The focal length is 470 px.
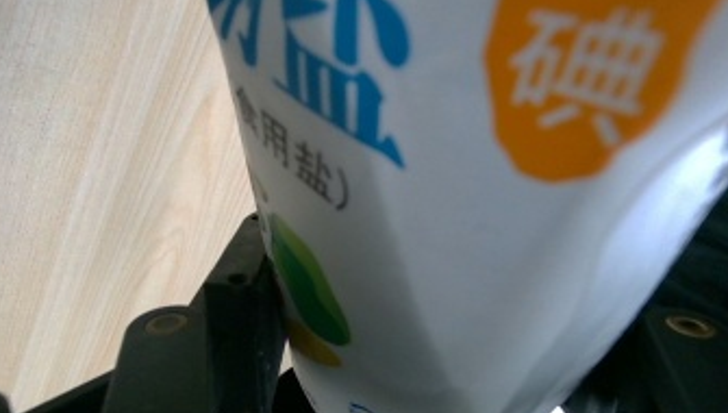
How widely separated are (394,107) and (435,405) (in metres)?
0.047

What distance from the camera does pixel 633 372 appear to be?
7.3 centimetres

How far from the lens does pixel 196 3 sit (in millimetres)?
193

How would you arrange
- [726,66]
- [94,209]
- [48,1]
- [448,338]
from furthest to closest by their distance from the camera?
[94,209] → [48,1] → [448,338] → [726,66]

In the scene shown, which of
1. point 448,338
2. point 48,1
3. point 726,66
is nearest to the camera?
point 726,66

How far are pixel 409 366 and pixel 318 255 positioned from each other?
2.1 centimetres

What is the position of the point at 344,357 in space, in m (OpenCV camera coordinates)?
(-0.003, 0.023, 0.073)

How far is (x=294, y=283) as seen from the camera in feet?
0.232

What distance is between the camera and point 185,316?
69 millimetres

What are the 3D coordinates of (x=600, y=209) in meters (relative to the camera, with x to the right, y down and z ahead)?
(0.024, 0.000, 0.047)

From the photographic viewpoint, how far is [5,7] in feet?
0.446

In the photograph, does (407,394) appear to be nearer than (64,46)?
Yes

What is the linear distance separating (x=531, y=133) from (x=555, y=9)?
0.036 ft

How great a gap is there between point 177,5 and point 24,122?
2.82 inches

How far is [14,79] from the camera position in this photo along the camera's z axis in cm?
14.7

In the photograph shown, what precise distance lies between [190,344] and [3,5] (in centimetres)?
13.3

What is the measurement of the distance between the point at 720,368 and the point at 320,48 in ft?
0.214

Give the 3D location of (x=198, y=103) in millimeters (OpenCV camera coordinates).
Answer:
(-78, -49, 222)

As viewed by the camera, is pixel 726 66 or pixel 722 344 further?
pixel 722 344

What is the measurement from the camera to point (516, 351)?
0.062 metres

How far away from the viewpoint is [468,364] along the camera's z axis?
0.064 metres

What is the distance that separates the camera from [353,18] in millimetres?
43

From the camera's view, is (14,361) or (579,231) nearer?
(579,231)
